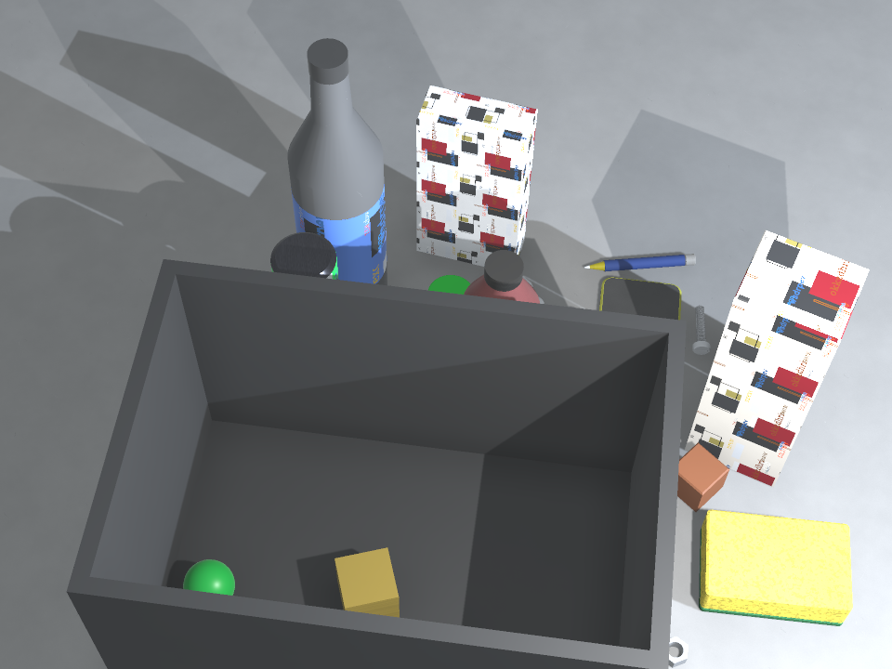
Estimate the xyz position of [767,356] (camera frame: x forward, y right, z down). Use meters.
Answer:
(1.069, 0.237, 0.016)

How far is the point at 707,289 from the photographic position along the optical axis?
51.81 inches

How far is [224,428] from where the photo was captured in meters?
1.228

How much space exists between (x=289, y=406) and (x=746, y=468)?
382mm

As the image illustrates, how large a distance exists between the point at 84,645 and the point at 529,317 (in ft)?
1.424

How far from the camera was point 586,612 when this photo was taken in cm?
114.5

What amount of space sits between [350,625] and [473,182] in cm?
45.2

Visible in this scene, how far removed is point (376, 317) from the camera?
3.486ft

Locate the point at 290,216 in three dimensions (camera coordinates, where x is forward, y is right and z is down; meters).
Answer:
(1.353, -0.145, -0.109)

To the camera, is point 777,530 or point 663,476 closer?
point 663,476

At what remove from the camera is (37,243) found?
133.2cm

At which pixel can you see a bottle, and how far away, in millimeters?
(339,171), 1125 millimeters

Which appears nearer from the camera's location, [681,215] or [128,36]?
[681,215]

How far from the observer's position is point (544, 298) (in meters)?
1.308

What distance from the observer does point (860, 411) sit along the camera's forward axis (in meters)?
1.250

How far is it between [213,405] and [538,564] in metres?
0.299

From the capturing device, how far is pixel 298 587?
1.153 meters

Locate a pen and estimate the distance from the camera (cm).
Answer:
(644, 263), 131.9 cm

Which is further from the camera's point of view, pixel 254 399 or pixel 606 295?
pixel 606 295
